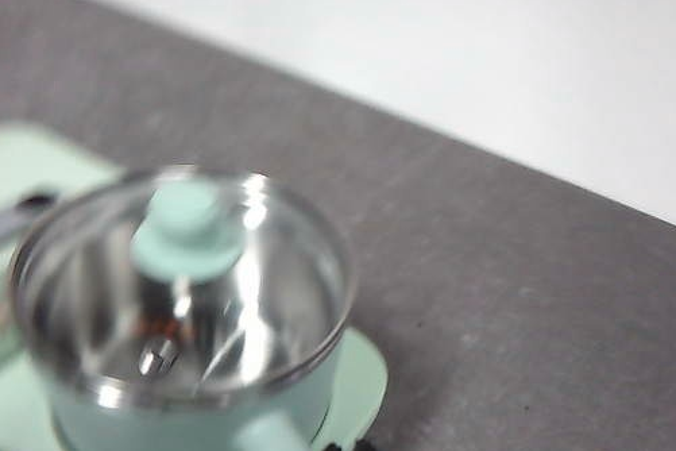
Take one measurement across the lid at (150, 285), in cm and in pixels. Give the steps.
Real size ≈ 15.6 cm
Endpoints: (11, 288), (354, 283)
Apparent size = sqrt((354 - 11)^2 + (288 - 283)^2) = 343 px
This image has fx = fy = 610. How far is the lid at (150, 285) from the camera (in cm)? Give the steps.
Distance from the camera = focal length * real size / apparent size = 610 * 15.6 / 343 = 27.7 cm
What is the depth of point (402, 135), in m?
0.698
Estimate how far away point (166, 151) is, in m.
0.614
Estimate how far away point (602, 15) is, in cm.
56.4
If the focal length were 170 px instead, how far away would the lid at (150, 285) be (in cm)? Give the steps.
Distance from the camera = focal length * real size / apparent size = 170 * 15.6 / 343 = 7.7 cm
